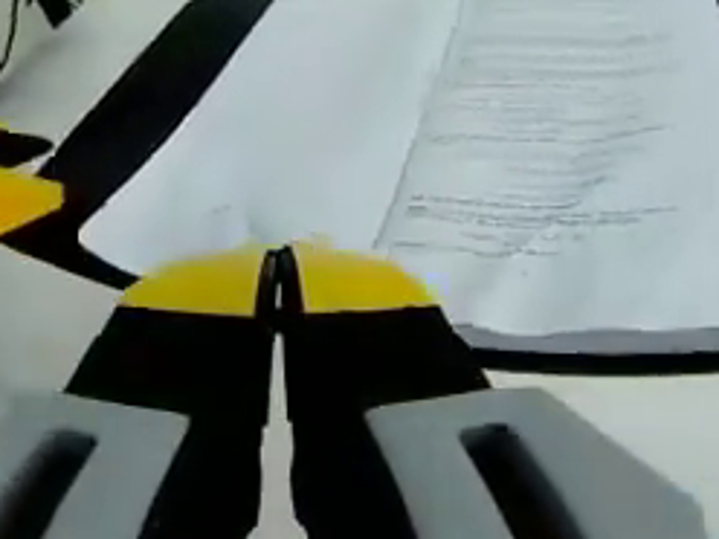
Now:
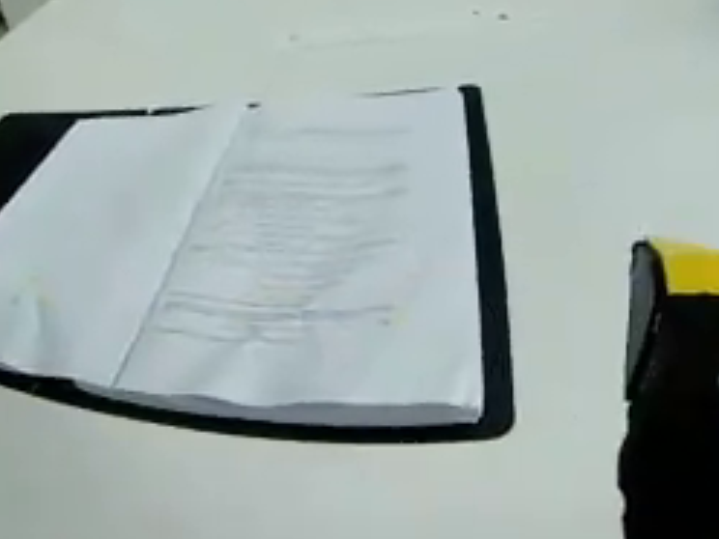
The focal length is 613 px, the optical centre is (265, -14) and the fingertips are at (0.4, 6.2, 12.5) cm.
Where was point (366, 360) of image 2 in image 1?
[651, 275]
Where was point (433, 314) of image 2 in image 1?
[718, 215]
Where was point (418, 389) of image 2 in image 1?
[708, 308]
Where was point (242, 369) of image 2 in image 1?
[503, 289]
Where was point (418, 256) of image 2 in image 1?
[692, 145]
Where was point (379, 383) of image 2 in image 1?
[669, 302]
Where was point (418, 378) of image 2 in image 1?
[707, 294]
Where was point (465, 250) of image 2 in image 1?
out of view
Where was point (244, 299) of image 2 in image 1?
[499, 202]
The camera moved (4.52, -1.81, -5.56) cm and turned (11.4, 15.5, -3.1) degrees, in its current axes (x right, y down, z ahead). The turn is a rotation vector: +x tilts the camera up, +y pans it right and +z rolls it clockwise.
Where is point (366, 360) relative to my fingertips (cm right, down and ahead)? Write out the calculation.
Same point in image 1: (651, 275)
Lens distortion: too large to triangulate
Depth ≈ 25.5 cm
Right of the camera ≈ 4.9 cm
Down from the camera ≈ 18.2 cm
Offset = (right, down, depth) - fingertips = (4.9, 18.2, 25.5) - (0.4, 6.2, 12.5) = (4.5, 12.0, 13.0) cm
Between the fingers? no
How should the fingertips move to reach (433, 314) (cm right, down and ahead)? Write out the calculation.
Same point in image 1: (718, 215)
Lens distortion: too large to triangulate
Depth ≈ 27.3 cm
Right of the camera ≈ 8.6 cm
Down from the camera ≈ 16.8 cm
Offset = (right, down, depth) - fingertips = (8.6, 16.8, 27.3) - (0.4, 6.2, 12.5) = (8.2, 10.6, 14.8) cm
Between the fingers? no
